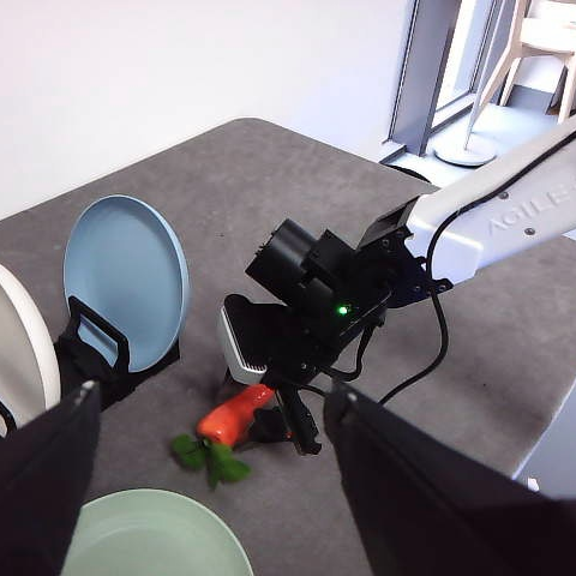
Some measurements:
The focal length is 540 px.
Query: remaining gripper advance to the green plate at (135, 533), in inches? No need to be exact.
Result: 11 in
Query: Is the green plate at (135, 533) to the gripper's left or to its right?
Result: left
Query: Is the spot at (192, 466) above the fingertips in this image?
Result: no
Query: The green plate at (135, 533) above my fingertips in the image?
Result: no
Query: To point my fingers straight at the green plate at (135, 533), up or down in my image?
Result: down
